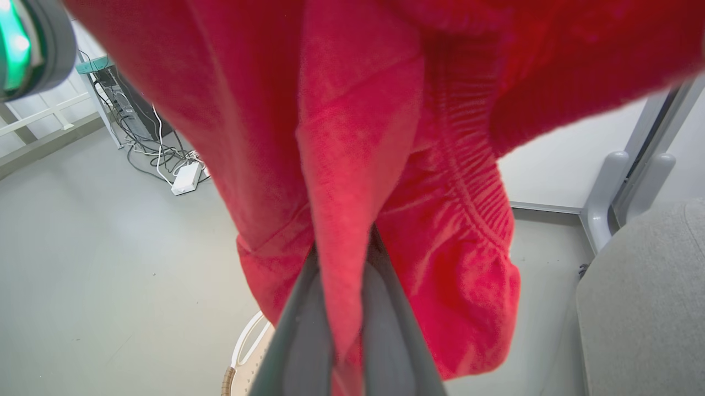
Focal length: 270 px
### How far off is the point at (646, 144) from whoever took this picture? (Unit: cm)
50.4 cm

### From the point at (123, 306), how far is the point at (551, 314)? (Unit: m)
1.060 m

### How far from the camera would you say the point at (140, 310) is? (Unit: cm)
70.3 cm

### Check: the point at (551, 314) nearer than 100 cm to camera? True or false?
true

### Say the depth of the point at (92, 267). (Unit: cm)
86.6 cm

